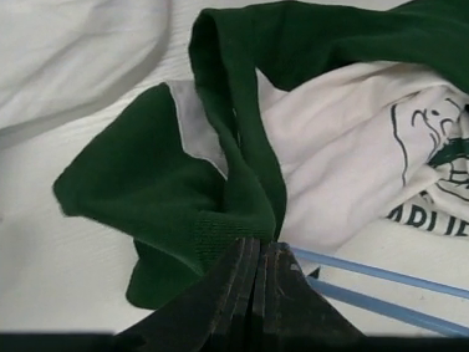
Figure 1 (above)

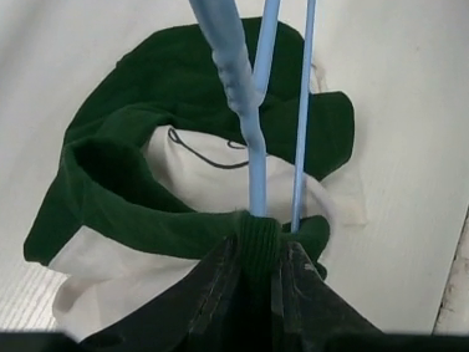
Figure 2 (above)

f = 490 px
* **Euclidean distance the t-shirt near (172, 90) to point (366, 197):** 0.190 m
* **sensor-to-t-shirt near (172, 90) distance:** 0.396 m
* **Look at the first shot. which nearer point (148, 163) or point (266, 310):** point (266, 310)
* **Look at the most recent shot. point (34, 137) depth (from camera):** 0.430 m
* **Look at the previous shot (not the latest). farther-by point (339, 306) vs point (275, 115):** 0.065 m
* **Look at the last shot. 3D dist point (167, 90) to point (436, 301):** 0.287 m
